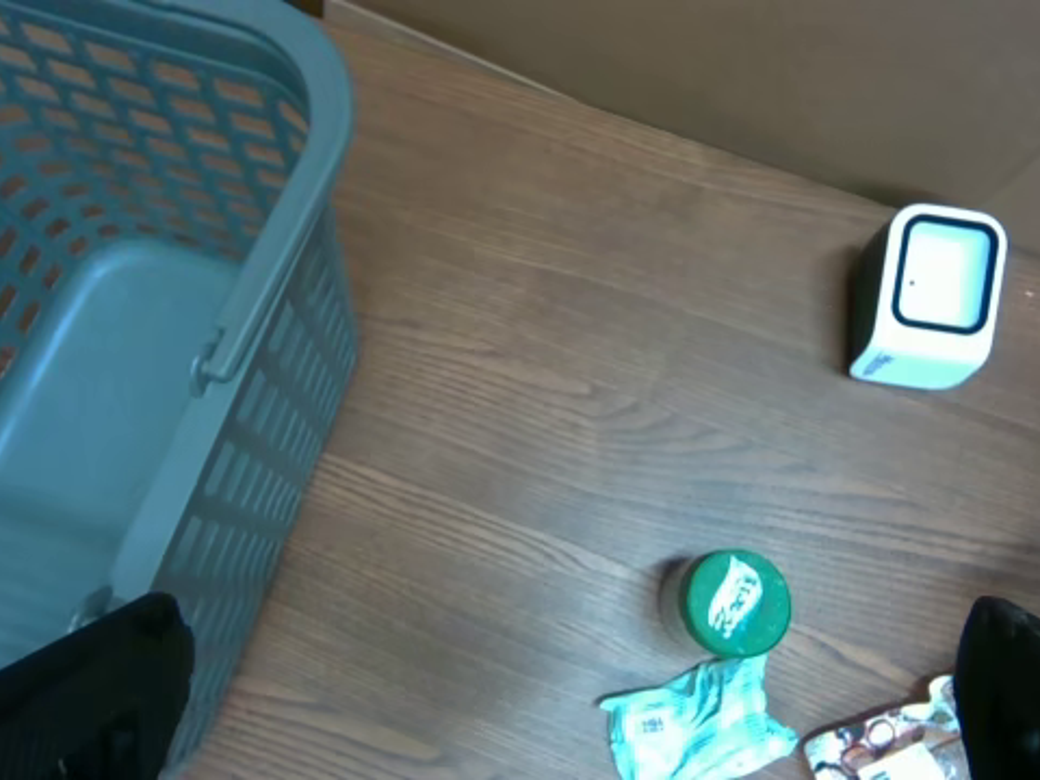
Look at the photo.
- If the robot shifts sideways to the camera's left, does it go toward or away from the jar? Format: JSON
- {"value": "away from"}
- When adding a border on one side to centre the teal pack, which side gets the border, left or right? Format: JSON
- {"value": "right"}
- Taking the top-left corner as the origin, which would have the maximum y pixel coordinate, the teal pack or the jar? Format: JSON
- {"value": "the teal pack"}
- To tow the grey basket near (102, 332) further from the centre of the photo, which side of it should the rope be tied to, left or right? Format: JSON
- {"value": "left"}
